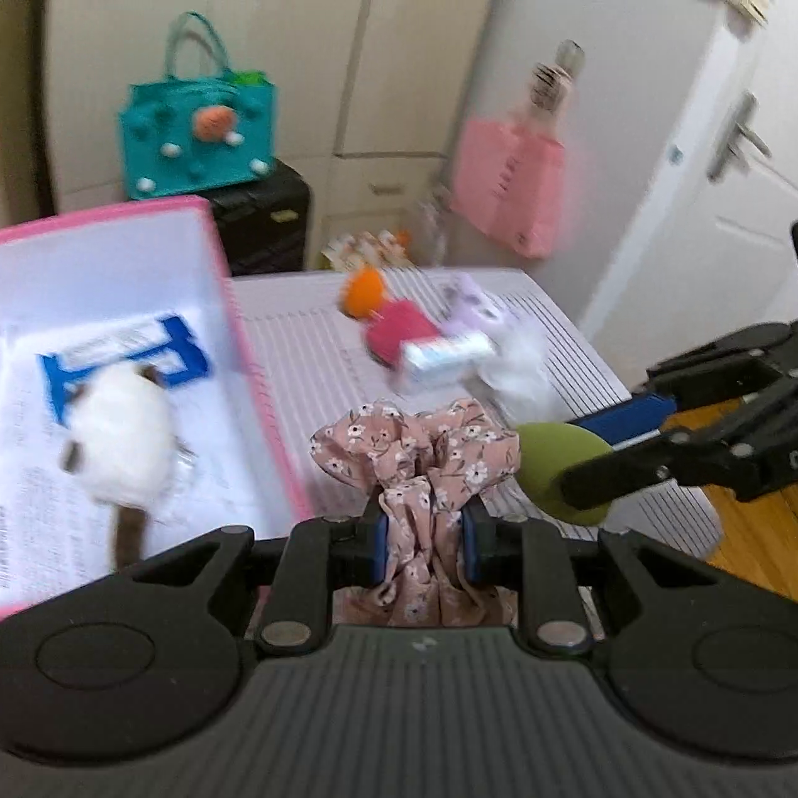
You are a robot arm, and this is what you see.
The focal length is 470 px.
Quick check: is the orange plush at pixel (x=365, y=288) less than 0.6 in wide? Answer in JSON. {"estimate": false}
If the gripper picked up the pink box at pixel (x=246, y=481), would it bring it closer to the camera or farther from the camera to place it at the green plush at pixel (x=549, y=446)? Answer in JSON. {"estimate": "closer"}
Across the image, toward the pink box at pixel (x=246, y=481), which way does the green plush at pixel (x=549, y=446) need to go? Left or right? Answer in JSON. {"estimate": "left"}
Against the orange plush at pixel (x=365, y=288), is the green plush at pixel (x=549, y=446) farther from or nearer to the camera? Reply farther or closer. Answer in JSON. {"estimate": "closer"}
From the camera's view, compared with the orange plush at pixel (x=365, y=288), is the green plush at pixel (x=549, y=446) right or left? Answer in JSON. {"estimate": "right"}
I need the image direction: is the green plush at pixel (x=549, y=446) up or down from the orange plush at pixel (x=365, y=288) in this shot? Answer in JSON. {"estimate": "down"}
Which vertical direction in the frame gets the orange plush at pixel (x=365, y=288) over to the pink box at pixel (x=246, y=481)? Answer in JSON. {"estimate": "down"}
